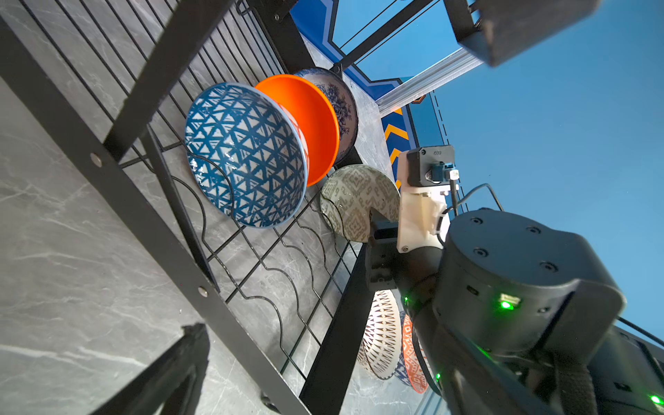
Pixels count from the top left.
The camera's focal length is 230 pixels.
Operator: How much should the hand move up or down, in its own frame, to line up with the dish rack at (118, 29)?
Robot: up 0.125 meters
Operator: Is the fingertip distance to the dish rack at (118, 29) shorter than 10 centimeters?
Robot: no
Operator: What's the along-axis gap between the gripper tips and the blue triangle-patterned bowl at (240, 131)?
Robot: 0.143 meters
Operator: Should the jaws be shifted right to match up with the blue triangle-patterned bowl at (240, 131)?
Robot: no
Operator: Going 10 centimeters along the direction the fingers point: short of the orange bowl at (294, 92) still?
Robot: yes
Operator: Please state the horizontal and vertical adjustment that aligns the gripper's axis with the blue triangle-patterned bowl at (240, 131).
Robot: left 0.068 meters; up 0.050 meters
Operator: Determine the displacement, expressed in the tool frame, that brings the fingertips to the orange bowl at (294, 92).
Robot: left 0.028 meters; up 0.076 meters; forward 0.206 meters
